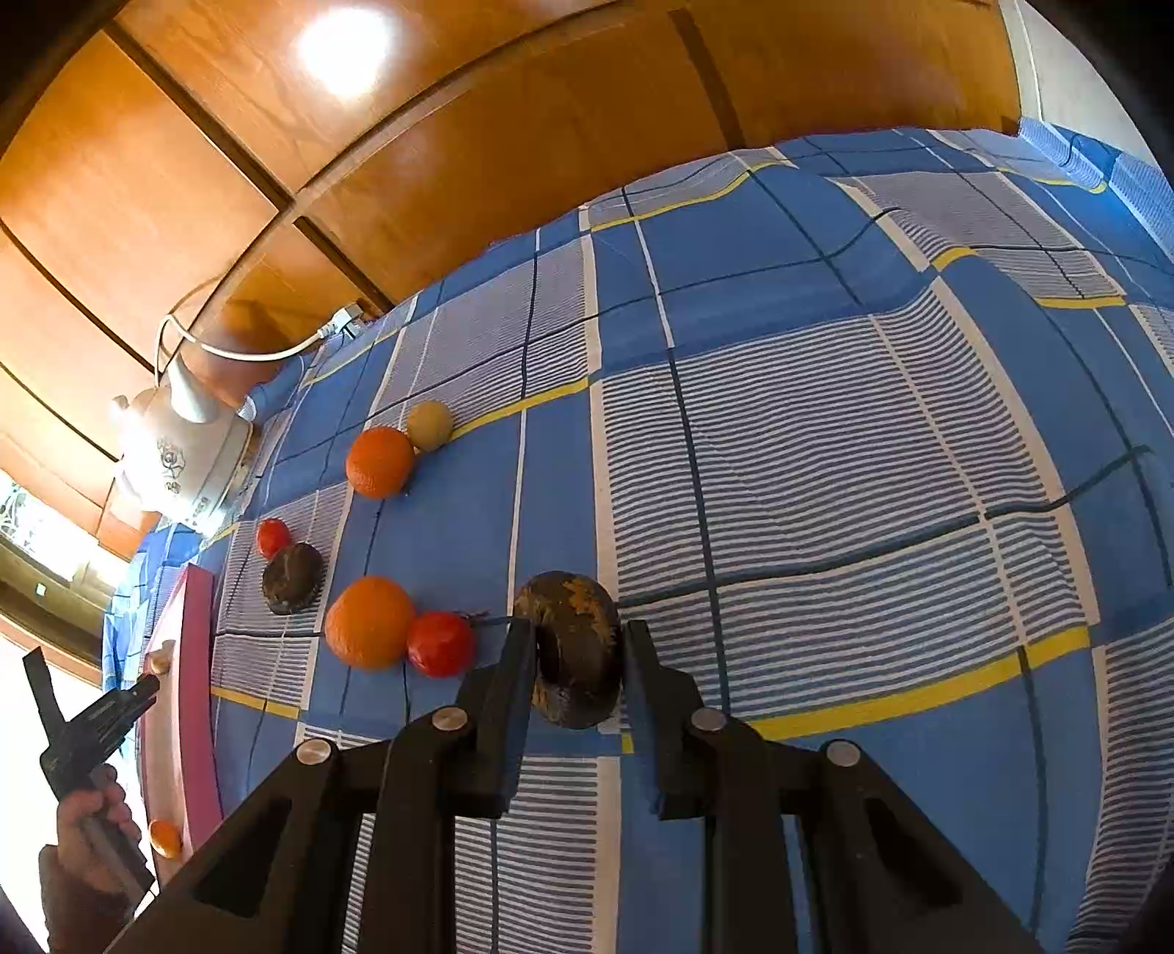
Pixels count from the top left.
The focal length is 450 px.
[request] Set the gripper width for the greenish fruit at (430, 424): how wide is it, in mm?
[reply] 27 mm
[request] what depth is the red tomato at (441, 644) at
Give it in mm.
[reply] 153 mm
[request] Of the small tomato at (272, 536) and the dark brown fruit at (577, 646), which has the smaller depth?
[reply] the dark brown fruit
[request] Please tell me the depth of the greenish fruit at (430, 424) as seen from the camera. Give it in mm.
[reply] 229 mm
